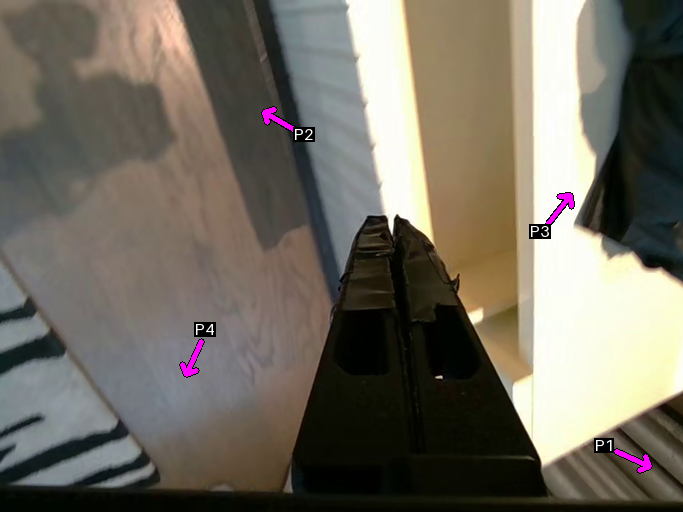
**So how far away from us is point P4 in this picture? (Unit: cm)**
73.9

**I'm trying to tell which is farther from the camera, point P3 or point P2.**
point P2

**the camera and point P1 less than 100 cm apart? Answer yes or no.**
yes

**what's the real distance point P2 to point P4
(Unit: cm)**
43.0

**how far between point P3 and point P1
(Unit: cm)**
59.9

